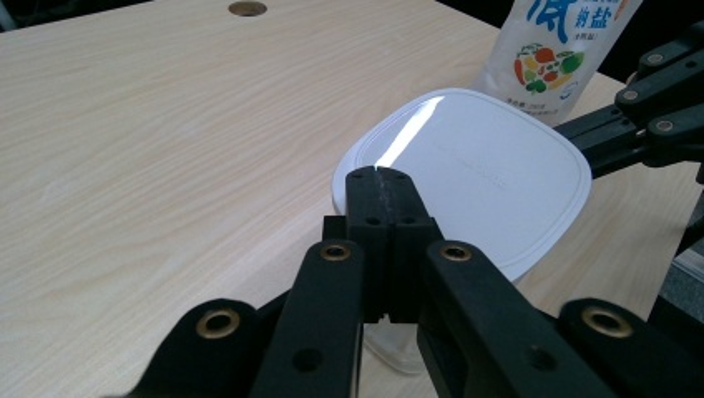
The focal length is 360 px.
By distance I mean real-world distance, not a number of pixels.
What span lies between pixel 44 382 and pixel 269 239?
0.432ft

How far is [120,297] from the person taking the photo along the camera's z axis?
20.5 centimetres

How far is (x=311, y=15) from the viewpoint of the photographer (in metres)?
0.467

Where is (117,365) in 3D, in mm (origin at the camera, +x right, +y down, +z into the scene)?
(-119, 86, 182)

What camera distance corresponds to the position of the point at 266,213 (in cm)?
25.4

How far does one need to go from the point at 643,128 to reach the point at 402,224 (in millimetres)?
133

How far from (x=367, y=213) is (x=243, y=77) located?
1.046 feet

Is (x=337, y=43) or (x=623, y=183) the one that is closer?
(x=623, y=183)

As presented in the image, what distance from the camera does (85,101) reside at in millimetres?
314

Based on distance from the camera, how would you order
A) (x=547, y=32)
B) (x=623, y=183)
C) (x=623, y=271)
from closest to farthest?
(x=623, y=271) < (x=547, y=32) < (x=623, y=183)

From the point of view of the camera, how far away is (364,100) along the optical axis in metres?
0.355

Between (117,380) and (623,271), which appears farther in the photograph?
(623,271)

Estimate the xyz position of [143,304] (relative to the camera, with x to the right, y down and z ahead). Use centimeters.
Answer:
(-11.8, 6.1, 20.4)

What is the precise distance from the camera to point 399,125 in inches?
5.35

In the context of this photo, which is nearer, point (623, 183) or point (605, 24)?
point (605, 24)

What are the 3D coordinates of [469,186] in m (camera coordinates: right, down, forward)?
(0.038, -0.004, 0.115)

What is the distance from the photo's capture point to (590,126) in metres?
0.154

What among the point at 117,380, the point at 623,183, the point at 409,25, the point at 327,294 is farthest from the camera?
the point at 409,25

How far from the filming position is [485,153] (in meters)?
0.123

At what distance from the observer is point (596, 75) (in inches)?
17.17

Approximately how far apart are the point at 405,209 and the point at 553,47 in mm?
268

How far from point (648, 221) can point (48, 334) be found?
415 mm

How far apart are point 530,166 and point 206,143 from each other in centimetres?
25.3
